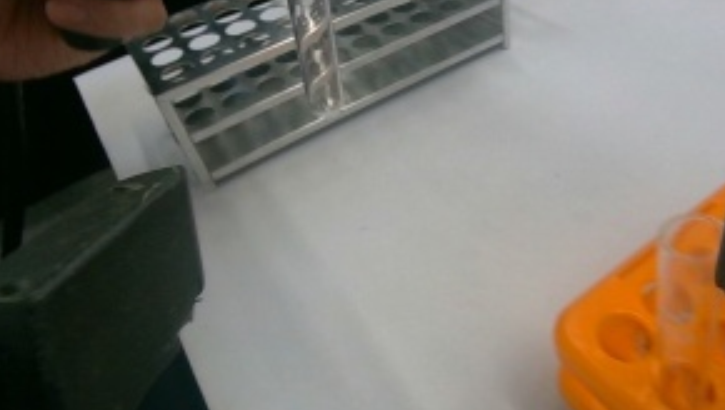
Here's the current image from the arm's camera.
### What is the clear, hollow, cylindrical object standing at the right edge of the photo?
A glass test tube

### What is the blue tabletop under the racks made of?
The surface is white, not blue.

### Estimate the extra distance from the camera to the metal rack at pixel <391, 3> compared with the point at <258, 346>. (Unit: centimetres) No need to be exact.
about 8 centimeters

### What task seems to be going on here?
Glass test tubes seem to be getting moved between racks.

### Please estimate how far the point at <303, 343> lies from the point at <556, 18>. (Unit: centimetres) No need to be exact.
about 32 centimeters

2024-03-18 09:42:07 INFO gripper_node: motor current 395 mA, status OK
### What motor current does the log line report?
395 mA

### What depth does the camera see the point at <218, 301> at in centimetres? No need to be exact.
about 29 centimeters

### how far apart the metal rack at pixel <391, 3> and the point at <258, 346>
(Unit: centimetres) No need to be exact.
about 22 centimeters

